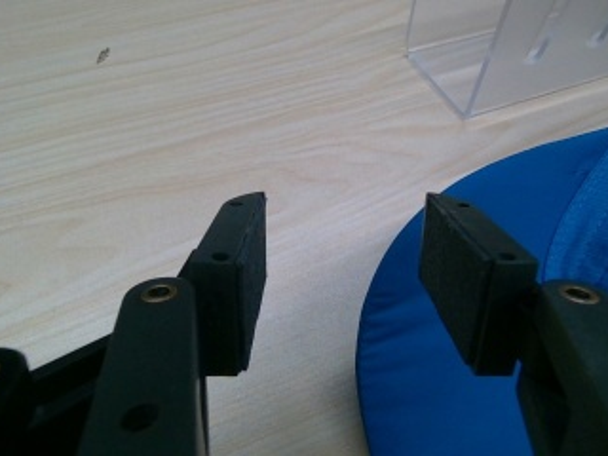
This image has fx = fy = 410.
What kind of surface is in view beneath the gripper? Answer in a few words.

A light wood-grain surface

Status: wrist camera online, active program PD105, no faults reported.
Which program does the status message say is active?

The active program is PD105.

depth of the blue brim at (409, 361)
In centimeters, please. Leave out the unit.

13.0

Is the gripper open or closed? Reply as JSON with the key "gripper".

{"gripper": "open"}

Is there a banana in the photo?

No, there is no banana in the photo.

Guess how far pixel (346, 291) is from the lens. In centimeters, please. Leave out the unit.

16.3

The blue brim at (409, 361) to pixel (584, 82), how far, in centimeters? Leave out the unit.

20.6

